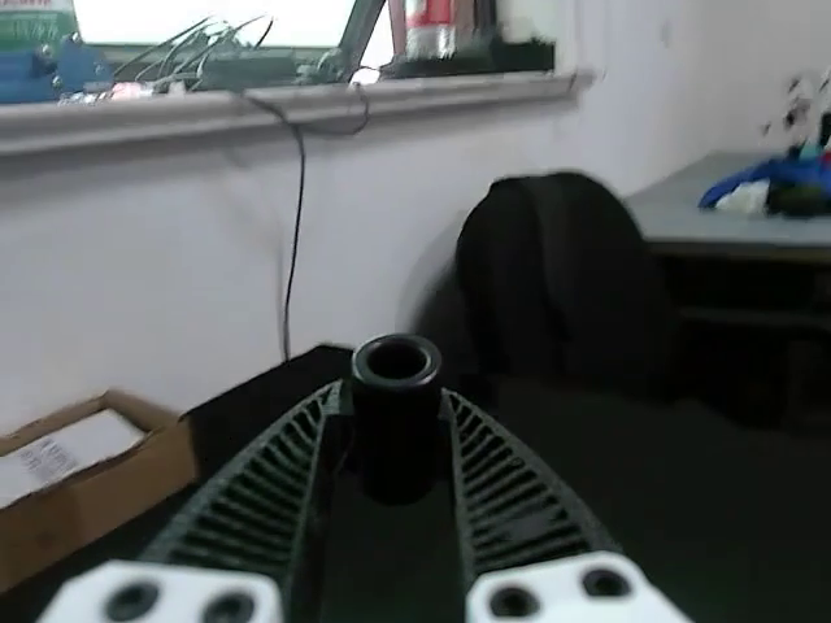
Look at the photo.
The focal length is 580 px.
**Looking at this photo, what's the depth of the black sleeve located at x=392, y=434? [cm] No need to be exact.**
Approximately 12 cm

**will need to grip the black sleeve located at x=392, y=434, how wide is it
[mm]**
Approximately 17 mm

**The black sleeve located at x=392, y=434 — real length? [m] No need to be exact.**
Approximately 0.04 m

